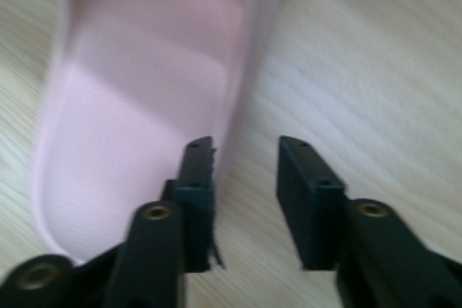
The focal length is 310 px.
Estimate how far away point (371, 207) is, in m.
0.070
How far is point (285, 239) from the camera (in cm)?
16.3
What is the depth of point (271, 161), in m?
0.169
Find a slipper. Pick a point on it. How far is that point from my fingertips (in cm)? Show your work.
Where the fingertips would meet: pixel (244, 156), depth: about 11.2 cm
Slipper: pixel (163, 30), depth: about 17.5 cm
Ahead = object depth - fingertip depth = 17.5 - 11.2 = 6.3 cm
Right of the fingertips: about -4.1 cm
Down from the fingertips: about -6.9 cm
Straight-line distance = sqrt(ahead^2 + right^2 + down^2) = sqrt(6.3^2 + (-4.1)^2 + (-6.9)^2) = 10.2 cm
